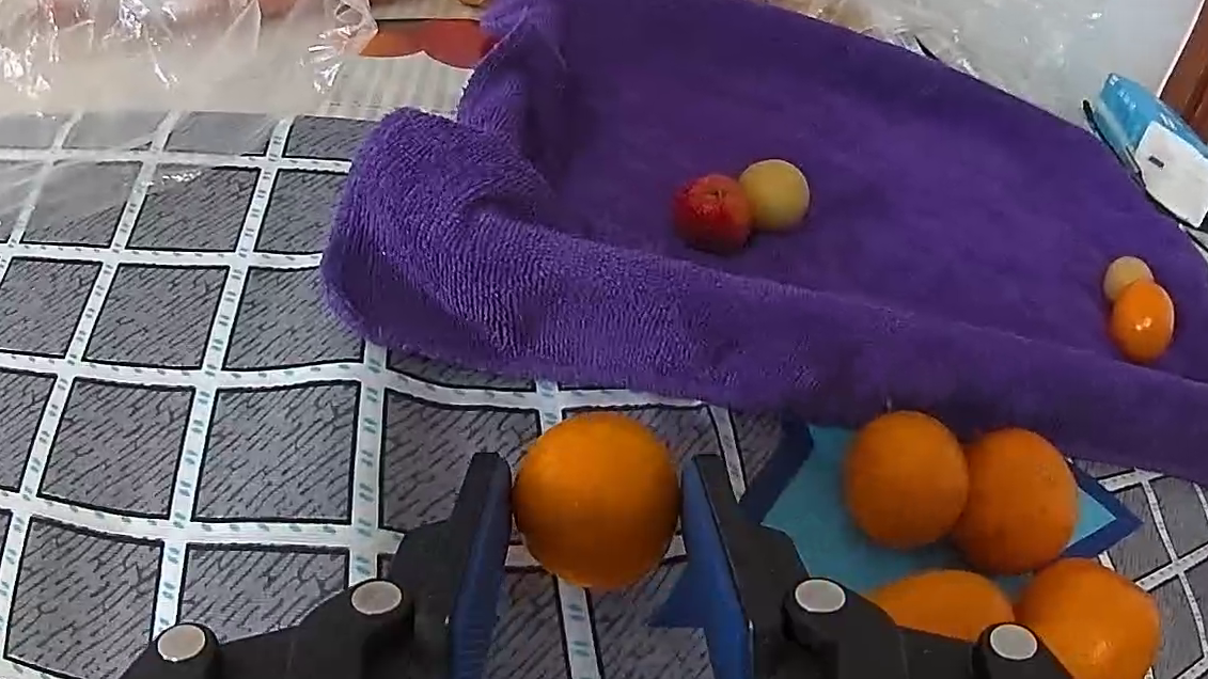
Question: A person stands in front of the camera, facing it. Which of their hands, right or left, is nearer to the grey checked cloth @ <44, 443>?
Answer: Right.

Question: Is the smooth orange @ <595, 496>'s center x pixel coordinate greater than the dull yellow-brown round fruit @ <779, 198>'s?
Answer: No.

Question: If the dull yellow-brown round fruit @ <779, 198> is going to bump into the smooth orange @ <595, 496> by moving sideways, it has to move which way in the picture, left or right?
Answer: Left.

